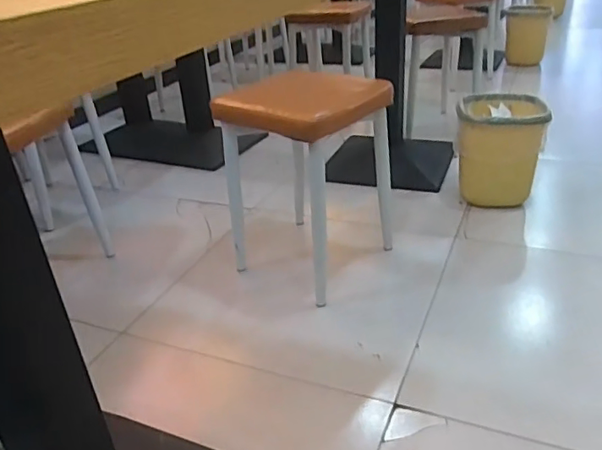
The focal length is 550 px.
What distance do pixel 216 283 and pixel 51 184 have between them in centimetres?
89.3

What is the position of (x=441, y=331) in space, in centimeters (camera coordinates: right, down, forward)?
(28.6, 21.7, 111.3)

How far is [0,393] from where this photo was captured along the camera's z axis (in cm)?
57.3

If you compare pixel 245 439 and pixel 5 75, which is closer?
pixel 5 75

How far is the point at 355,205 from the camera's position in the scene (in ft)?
5.615

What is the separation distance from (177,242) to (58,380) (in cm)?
93.0

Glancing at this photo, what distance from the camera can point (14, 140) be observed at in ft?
3.668

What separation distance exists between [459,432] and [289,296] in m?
0.499

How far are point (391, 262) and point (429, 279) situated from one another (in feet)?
0.390

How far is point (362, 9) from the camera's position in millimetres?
2315

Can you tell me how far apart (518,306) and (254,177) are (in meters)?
0.951

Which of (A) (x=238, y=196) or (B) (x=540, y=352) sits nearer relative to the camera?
(B) (x=540, y=352)

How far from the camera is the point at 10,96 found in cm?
18.9

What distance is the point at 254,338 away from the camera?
3.794ft

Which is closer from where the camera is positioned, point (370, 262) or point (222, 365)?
point (222, 365)

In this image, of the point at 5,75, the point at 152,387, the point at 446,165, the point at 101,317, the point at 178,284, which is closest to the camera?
the point at 5,75

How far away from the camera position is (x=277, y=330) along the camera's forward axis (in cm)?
117.5

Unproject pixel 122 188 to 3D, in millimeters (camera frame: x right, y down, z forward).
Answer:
(-610, -124, 1883)

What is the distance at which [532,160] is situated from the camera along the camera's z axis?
1457 millimetres

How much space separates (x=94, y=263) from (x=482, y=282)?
0.969 meters

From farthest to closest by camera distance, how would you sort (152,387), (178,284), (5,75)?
(178,284) > (152,387) > (5,75)

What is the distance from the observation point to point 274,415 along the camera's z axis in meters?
0.969

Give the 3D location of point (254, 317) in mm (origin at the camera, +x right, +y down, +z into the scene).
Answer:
(-104, 206, 1218)
